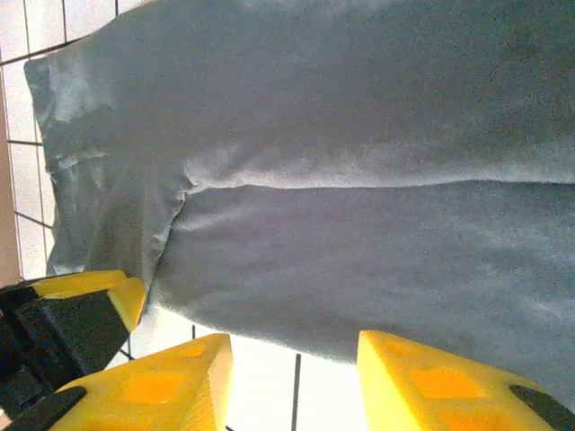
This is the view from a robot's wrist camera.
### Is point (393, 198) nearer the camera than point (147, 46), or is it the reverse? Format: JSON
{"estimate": "point (393, 198)"}

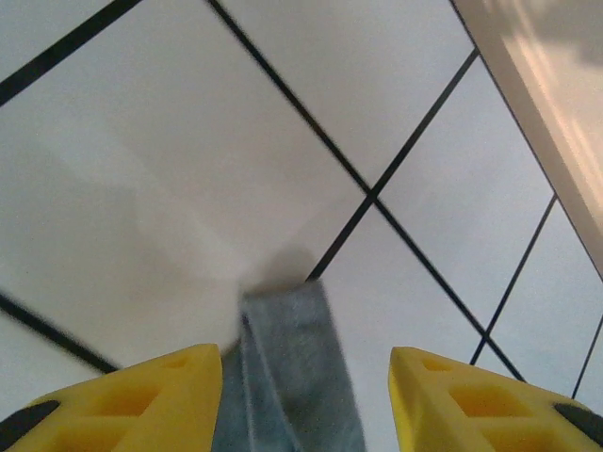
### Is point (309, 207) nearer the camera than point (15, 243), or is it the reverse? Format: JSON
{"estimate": "point (15, 243)"}

